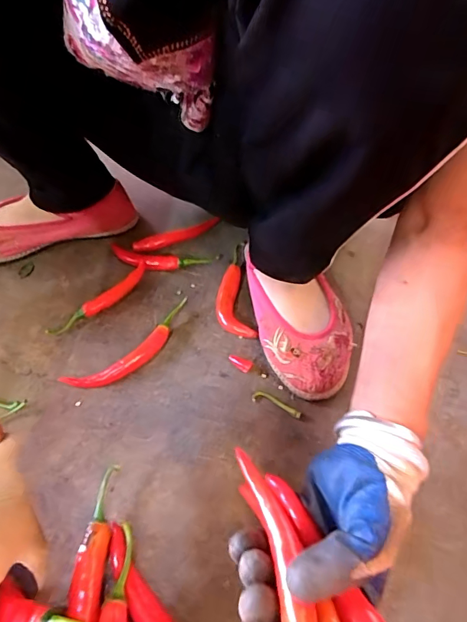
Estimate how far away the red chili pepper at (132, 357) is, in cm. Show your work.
Edge pixels: (60, 382), (186, 300)
Actual size ≈ 15.5 cm
Size in the image = sqrt((186 - 60)^2 + (382 - 300)^2) = 150 px
Focal length ≈ 420 px
Depth = focal length * actual size / size in the image = 420 * 15.5 / 150 = 43.4 cm
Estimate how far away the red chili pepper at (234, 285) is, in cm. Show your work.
Edge pixels: (240, 244), (254, 339)
Actual size ≈ 11.5 cm
Size in the image = sqrt((254 - 240)^2 + (339 - 244)^2) = 96 px
Depth = focal length * actual size / size in the image = 420 * 11.5 / 96 = 50.3 cm
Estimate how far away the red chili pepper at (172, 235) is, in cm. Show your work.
Edge pixels: (132, 247), (219, 221)
Actual size ≈ 11.8 cm
Size in the image = sqrt((219 - 132)^2 + (247 - 221)^2) = 91 px
Depth = focal length * actual size / size in the image = 420 * 11.8 / 91 = 54.5 cm
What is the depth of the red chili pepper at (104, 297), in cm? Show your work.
Edge pixels: (51, 334), (145, 265)
Actual size ≈ 13.1 cm
Size in the image = sqrt((145 - 51)^2 + (334 - 265)^2) = 117 px
Depth = focal length * actual size / size in the image = 420 * 13.1 / 117 = 47.0 cm
